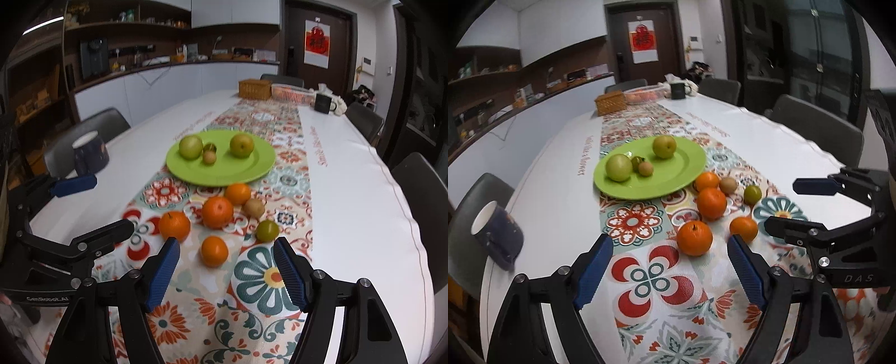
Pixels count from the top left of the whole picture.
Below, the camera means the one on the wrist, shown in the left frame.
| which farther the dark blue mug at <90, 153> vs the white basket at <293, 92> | white basket |
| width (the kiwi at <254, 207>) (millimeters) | 28 |
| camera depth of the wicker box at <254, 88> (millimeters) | 773 |
